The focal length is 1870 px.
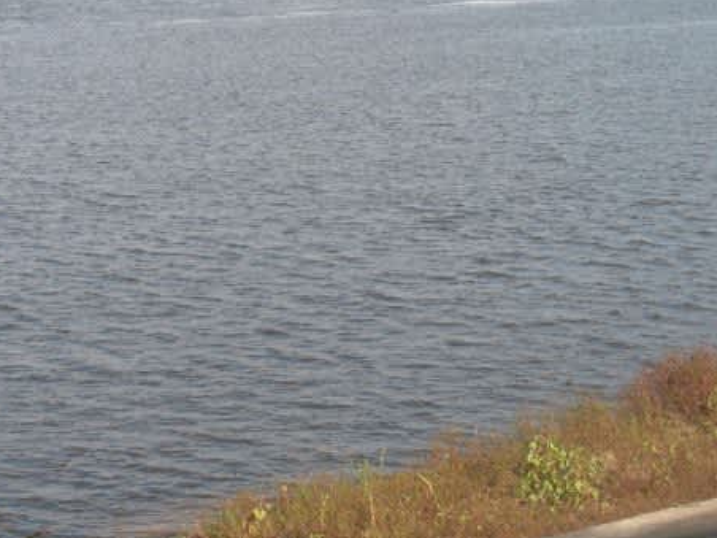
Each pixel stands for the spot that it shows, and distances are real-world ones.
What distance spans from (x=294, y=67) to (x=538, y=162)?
14.6 metres

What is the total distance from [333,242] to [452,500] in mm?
11438

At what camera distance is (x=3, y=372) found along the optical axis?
16.5 m

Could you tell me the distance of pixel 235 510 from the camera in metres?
11.0

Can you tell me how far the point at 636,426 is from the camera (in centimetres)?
1206

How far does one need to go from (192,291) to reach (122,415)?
443cm

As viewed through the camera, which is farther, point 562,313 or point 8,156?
point 8,156

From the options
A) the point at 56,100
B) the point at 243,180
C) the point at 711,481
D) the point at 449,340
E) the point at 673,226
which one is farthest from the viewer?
the point at 56,100

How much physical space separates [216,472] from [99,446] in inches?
47.4

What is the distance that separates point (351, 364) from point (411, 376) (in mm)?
698

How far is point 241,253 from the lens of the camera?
21335 mm

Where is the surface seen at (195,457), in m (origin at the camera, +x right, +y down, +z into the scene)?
(-1.20, 1.39, 13.82)

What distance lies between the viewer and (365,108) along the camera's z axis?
33.9 meters

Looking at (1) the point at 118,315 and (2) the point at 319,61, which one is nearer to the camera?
(1) the point at 118,315

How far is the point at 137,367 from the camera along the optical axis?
1648 cm

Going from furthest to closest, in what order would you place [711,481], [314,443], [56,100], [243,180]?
[56,100], [243,180], [314,443], [711,481]

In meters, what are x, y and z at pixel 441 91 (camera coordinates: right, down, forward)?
(1.61, -3.43, 36.10)

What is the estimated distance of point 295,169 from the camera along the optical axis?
1077 inches

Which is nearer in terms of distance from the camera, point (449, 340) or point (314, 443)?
point (314, 443)

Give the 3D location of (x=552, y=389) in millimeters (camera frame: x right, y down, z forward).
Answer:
(1580, 980, 15293)

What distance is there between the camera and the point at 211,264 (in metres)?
20.8

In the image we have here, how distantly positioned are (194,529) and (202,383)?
4.22 meters

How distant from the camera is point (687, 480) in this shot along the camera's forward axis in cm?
1076
